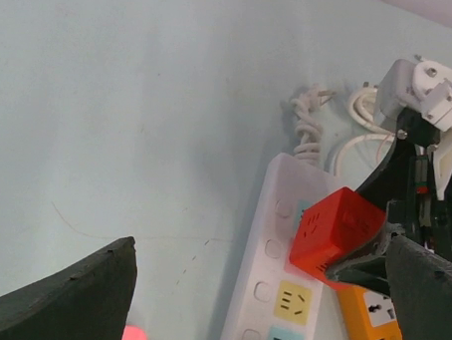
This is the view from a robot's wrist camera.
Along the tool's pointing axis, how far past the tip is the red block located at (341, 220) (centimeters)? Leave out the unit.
12.3
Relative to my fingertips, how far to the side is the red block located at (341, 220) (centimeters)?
6.4 right
